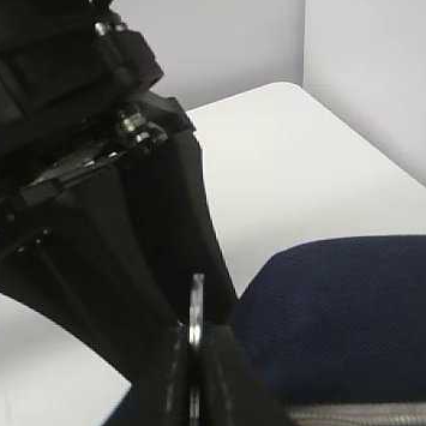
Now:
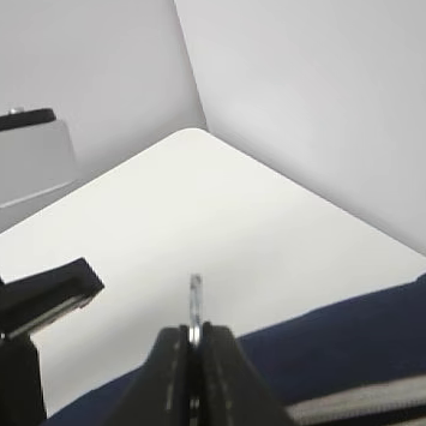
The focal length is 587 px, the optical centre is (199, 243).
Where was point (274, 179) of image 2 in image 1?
[366, 151]
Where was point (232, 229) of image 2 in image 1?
[316, 191]
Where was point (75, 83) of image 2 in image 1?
[186, 10]
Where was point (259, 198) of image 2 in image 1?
[349, 167]
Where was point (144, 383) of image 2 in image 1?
on the gripper
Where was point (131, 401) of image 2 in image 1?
on the gripper
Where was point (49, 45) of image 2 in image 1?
out of view
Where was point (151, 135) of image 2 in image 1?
[245, 81]
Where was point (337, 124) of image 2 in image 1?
out of view
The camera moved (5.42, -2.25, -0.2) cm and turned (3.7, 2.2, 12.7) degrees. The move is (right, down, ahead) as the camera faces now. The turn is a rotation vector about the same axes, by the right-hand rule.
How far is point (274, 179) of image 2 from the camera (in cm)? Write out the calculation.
Same point in image 1: (366, 151)
Lens distortion: small
With the camera's turn undone = (366, 151) rotated by (-3.7, -2.2, -12.7) degrees = (321, 159)
Parallax in x = 321 - 274 = 47 px
Pixels from centre = 321 - 199 = 122 px
Depth = (focal length * move right - pixels from centre * move ahead) / parallax = (587 * 5.42 - 122 * (-0.2)) / 47 = (3181.54 - (-24.4)) / 47 = 3205.94 / 47 = 68.2 cm
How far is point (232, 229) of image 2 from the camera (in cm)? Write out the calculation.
Same point in image 1: (316, 191)
Lens distortion: small
With the camera's turn undone = (316, 191) rotated by (-3.7, -2.2, -12.7) degrees = (282, 207)
Parallax in x = 282 - 232 = 50 px
Pixels from centre = 282 - 199 = 83 px
Depth = (focal length * move right - pixels from centre * move ahead) / parallax = (587 * 5.42 - 83 * (-0.2)) / 50 = (3181.54 - (-16.6)) / 50 = 3198.14 / 50 = 64.0 cm
